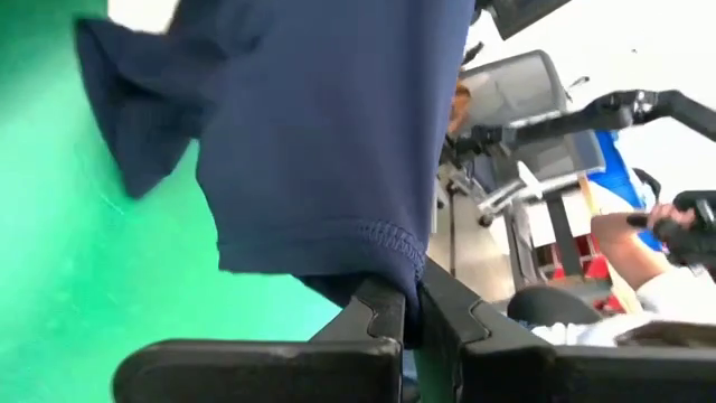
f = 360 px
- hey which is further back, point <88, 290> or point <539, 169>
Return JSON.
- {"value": "point <539, 169>"}
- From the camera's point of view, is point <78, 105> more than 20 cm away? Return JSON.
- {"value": true}
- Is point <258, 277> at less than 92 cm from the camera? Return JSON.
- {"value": true}
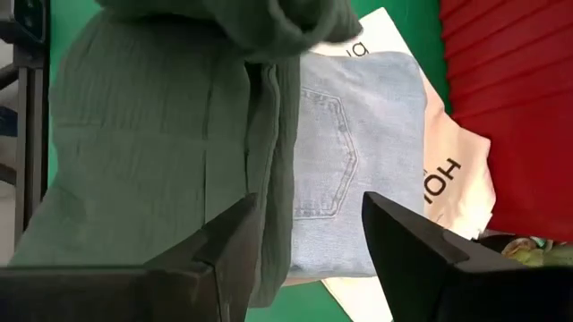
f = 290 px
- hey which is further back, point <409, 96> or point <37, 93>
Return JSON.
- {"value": "point <409, 96>"}
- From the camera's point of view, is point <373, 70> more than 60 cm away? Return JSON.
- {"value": false}
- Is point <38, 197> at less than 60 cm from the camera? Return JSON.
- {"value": true}
